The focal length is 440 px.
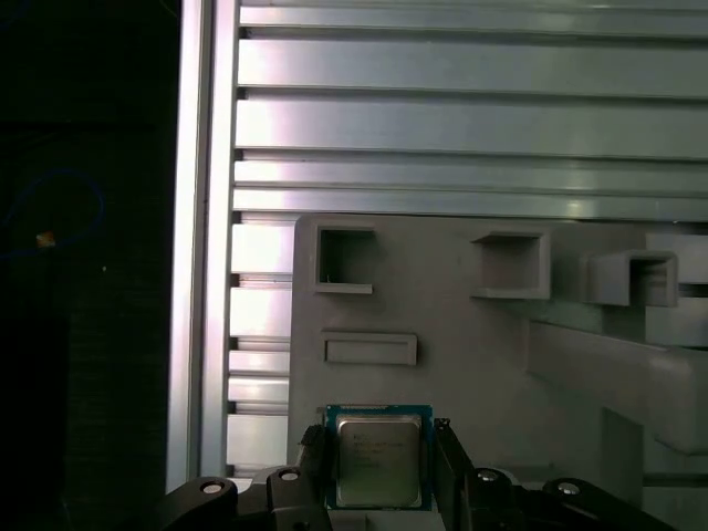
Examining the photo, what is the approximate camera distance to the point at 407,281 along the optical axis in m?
0.27

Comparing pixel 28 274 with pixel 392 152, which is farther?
pixel 28 274

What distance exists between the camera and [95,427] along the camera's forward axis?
1.10 meters

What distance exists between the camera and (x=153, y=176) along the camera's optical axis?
1.13 metres

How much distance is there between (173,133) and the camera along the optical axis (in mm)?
1134

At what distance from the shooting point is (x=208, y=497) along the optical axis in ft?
0.30

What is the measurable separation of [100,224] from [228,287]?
1.04 m

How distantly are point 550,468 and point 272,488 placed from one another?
228 millimetres

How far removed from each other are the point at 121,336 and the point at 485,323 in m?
1.10

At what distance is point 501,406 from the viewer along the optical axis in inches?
10.44

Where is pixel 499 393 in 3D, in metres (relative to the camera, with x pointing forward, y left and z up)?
(0.265, -0.088, -0.075)

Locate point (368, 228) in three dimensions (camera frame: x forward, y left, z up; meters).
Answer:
(0.236, -0.008, 0.023)

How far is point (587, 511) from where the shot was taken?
0.09 m

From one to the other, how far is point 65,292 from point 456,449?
1.26m

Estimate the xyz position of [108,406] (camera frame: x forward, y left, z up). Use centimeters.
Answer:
(110.7, 62.7, -34.7)

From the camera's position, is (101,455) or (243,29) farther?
(101,455)

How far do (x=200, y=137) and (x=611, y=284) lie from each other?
25.9 centimetres

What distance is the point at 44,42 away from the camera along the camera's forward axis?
114.7cm

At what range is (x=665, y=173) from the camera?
27.7 cm

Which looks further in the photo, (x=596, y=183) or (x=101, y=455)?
(x=101, y=455)

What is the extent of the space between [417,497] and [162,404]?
1.12 metres
